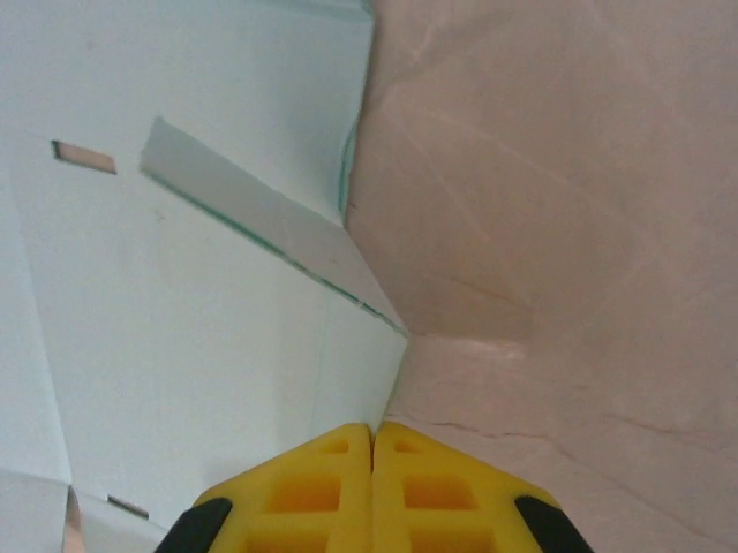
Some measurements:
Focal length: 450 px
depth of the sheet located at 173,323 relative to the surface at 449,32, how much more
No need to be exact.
49 millimetres, approximately.
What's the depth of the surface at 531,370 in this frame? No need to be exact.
About 107 millimetres from the camera.
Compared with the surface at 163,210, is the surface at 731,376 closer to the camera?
Yes.
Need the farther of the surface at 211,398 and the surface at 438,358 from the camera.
The surface at 211,398, it's more distant.
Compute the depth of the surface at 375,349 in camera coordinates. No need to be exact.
Close to 116 millimetres.
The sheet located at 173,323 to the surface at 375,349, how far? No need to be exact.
Roughly 61 millimetres.
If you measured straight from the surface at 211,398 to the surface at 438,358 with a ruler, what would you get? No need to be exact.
Best guess: 74 millimetres.
